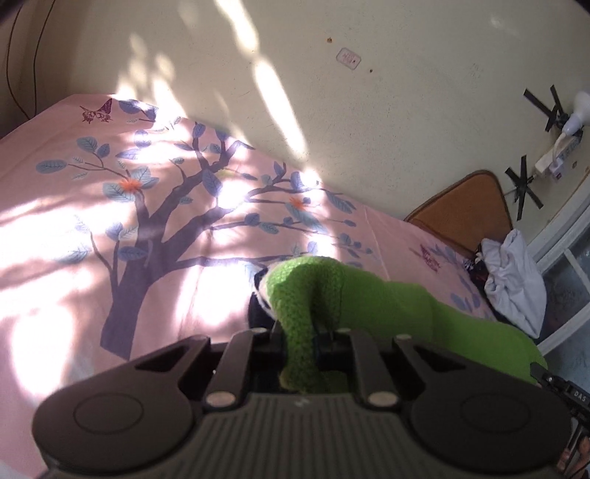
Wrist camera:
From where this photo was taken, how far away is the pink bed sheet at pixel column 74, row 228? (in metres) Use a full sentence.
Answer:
The distance from the camera to the pink bed sheet at pixel column 74, row 228 is 0.171 m.
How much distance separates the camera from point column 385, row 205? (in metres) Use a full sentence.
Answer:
Seen from the camera, point column 385, row 205 lies at a depth of 0.516 m.
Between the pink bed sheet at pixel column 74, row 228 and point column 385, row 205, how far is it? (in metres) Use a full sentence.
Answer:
From point column 385, row 205 to the pink bed sheet at pixel column 74, row 228 it is 0.502 m.
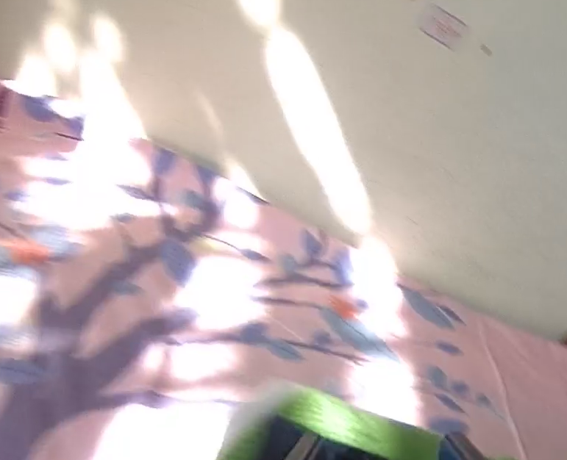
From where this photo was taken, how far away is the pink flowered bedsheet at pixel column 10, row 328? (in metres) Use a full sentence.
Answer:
The distance from the camera to the pink flowered bedsheet at pixel column 10, row 328 is 0.240 m.
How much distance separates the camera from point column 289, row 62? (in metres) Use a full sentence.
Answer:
Seen from the camera, point column 289, row 62 lies at a depth of 0.427 m.
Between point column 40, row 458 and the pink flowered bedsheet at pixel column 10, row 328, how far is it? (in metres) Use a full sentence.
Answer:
From the pink flowered bedsheet at pixel column 10, row 328 to point column 40, row 458 it is 0.076 m.
